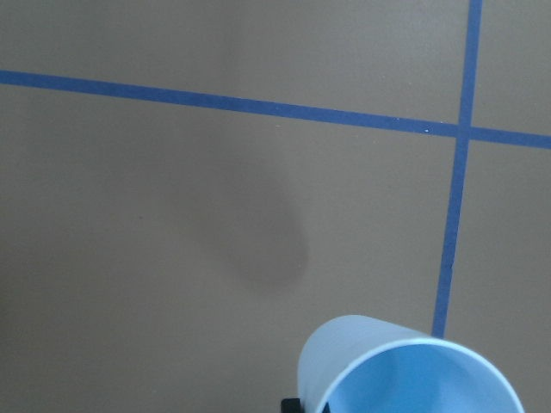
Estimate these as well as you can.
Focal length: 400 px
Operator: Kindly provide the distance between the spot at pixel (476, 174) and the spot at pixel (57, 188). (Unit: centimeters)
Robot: 31
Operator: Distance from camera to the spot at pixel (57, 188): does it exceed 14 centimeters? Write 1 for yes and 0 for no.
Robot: 1
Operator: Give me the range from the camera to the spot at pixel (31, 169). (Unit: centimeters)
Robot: 29
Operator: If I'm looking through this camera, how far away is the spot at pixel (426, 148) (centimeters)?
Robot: 30
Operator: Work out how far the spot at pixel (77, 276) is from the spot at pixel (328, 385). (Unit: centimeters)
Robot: 21
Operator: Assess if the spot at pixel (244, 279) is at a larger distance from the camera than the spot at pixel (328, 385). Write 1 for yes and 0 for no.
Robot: 1
